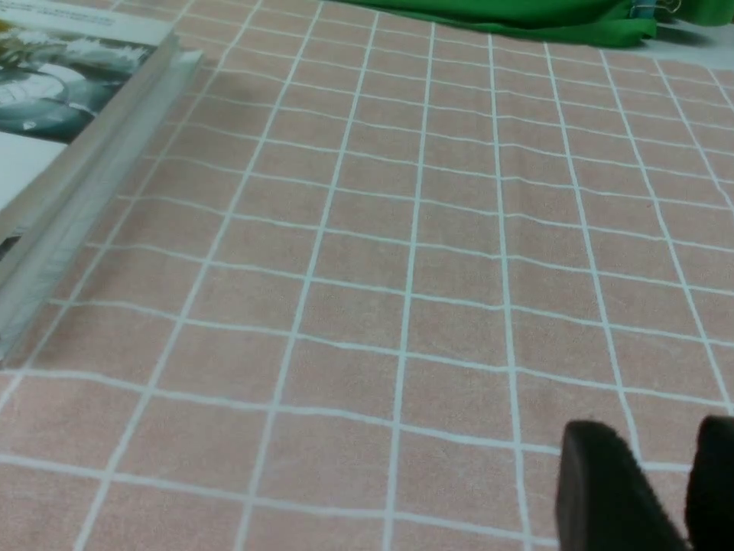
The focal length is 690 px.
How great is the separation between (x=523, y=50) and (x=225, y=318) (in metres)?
0.45

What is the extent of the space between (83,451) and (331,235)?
17.9 cm

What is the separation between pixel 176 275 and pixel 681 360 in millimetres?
263

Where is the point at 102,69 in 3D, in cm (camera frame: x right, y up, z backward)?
(-16.1, 12.6, -43.9)

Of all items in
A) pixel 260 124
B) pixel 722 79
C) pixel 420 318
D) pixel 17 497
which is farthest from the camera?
pixel 722 79

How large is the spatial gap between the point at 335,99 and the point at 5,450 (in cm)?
35.0

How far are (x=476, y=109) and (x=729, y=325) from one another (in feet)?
0.86

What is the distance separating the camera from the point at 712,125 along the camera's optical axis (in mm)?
574

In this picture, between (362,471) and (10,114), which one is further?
(10,114)

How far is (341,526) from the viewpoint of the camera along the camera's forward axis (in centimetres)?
26.0

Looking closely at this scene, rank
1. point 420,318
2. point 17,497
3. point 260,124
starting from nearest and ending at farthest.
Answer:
point 17,497 → point 420,318 → point 260,124

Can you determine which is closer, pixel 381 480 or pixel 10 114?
pixel 381 480

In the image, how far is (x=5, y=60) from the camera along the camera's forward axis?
1.417ft

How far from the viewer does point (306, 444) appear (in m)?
0.29

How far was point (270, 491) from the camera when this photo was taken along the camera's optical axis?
268 millimetres

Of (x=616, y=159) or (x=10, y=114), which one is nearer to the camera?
(x=10, y=114)

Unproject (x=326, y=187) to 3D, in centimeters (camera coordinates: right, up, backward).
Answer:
(-2.6, 5.6, -43.9)

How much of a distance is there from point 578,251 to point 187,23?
398mm

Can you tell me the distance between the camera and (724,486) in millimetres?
94

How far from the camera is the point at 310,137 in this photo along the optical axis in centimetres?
48.4

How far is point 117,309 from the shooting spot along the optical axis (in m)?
0.34

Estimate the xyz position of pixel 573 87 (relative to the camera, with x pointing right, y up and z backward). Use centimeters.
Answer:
(18.1, 16.5, -60.4)

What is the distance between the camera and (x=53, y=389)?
11.69 inches
